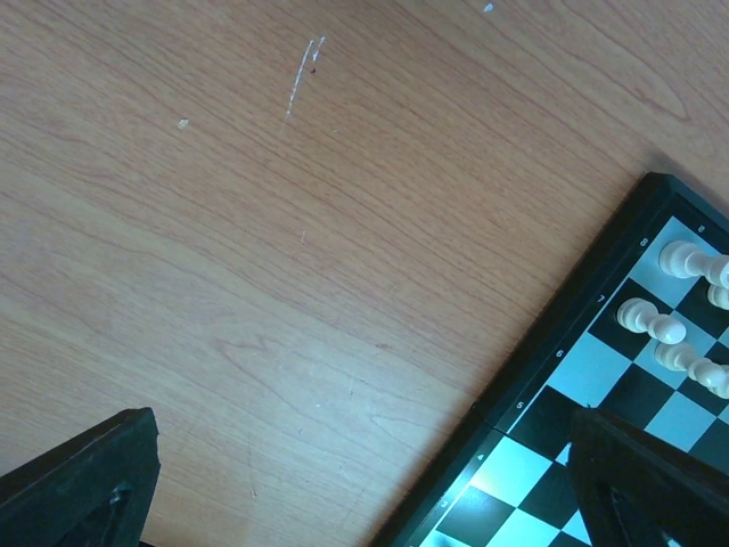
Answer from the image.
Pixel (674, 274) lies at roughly 0.20 metres from the camera.
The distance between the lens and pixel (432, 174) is 0.20 metres.
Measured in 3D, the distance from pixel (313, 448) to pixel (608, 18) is 0.24 metres.
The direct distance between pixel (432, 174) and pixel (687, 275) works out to 0.12 metres.
